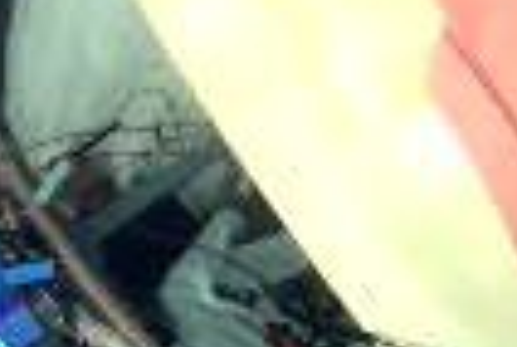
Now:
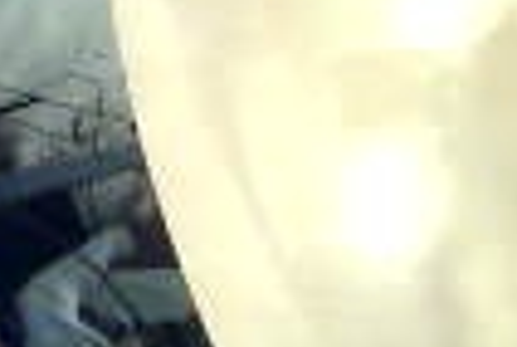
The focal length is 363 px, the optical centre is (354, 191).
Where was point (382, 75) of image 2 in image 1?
[411, 70]
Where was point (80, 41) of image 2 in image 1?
[132, 61]
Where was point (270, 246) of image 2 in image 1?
[362, 213]
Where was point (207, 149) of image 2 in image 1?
[293, 152]
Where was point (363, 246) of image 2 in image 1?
[431, 199]
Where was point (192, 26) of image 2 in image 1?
[249, 63]
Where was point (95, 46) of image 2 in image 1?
[147, 60]
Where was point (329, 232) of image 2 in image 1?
[403, 194]
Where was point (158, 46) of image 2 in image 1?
[227, 84]
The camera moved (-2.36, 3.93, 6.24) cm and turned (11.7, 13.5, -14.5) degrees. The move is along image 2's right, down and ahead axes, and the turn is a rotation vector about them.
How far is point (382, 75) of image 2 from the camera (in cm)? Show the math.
Same point in image 1: (411, 70)
Lens distortion: small
With the camera's turn undone = (411, 70) rotated by (-11.7, -13.5, 14.5) degrees = (343, 155)
Parallax in y = 155 − 75 = 80 px
Pixels from centre = 155 − 191 = -36 px
Depth = (focal length × move down − pixels from centre × move ahead) / parallax = (363 × 3.93 − (-36) × 6.24) / 80 = (1426.59 − (-224.64)) / 80 = 1651.23 / 80 = 20.6 cm
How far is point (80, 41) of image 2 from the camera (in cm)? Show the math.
Same point in image 1: (132, 61)
Lens distortion: too large to triangulate
Estimated depth ≈ 127.1 cm
